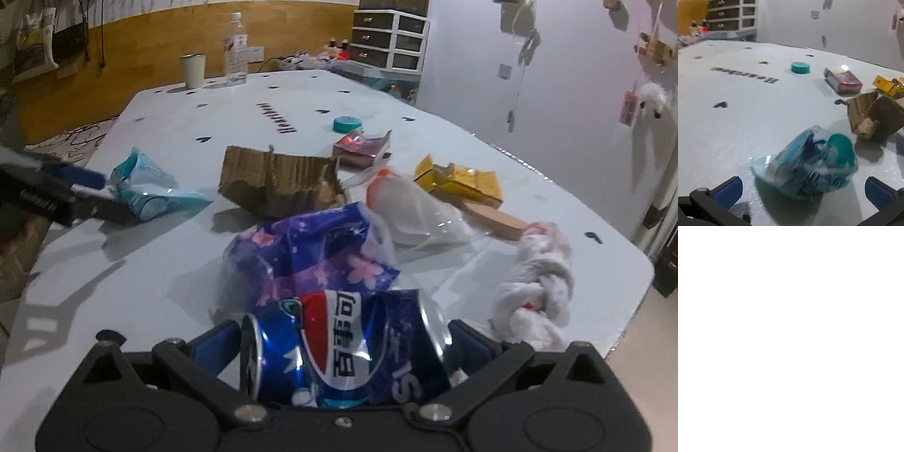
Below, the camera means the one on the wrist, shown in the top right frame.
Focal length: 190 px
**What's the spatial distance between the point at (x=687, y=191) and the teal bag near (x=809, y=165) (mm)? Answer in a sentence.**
I get 138 mm.

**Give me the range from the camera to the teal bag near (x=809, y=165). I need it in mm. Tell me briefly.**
Roughly 140 mm.

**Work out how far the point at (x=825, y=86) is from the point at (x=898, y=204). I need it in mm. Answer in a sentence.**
My estimate is 343 mm.

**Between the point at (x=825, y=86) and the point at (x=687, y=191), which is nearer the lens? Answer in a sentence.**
I'd say the point at (x=687, y=191).

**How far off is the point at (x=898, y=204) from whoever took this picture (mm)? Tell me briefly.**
Depth: 70 mm.

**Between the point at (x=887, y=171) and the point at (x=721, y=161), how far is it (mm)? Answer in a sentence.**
It comes to 202 mm.

